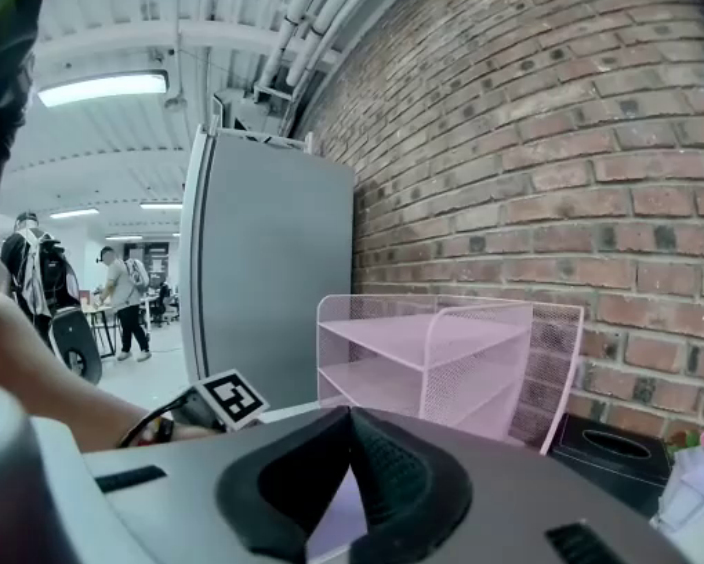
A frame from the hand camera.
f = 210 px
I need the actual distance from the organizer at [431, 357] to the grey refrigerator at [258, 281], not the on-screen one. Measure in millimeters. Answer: 552 mm
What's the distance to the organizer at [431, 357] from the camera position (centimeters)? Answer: 14.6 cm
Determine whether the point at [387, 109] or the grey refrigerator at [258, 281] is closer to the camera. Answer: the grey refrigerator at [258, 281]
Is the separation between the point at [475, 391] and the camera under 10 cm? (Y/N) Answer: N
